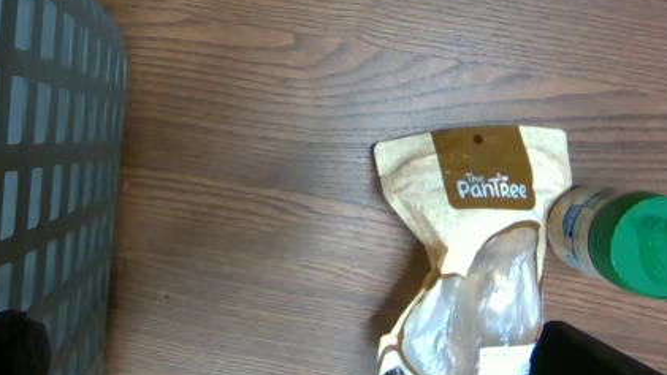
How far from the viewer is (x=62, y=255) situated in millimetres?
250

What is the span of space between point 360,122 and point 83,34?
0.711ft

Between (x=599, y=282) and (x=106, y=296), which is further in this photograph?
(x=599, y=282)

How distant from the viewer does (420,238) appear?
38.3 centimetres

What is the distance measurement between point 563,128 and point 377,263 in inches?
7.13

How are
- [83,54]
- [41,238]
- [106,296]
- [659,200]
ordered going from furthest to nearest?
[106,296] > [659,200] > [83,54] > [41,238]

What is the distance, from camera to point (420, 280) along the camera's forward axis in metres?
0.420

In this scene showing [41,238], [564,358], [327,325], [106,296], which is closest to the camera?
[564,358]

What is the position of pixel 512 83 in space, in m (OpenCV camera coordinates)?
(0.140, -0.083, 0.415)

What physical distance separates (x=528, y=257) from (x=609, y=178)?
0.339 ft

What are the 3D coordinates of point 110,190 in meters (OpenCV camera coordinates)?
(-0.160, 0.002, 0.355)

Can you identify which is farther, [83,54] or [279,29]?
[279,29]

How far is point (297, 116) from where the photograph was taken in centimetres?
40.3

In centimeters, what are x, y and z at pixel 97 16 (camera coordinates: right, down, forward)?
(-13.7, -9.9, 28.3)

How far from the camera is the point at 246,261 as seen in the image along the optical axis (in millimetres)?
408

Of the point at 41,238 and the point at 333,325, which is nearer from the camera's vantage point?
the point at 41,238

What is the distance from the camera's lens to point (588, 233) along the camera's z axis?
1.175 ft

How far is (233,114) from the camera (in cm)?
39.9

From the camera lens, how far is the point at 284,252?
41.0 centimetres

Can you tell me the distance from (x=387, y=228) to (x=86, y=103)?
0.795 ft

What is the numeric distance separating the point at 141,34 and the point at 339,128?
0.173 metres

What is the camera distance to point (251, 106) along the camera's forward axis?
0.400 meters

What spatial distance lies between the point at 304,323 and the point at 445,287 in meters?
0.119
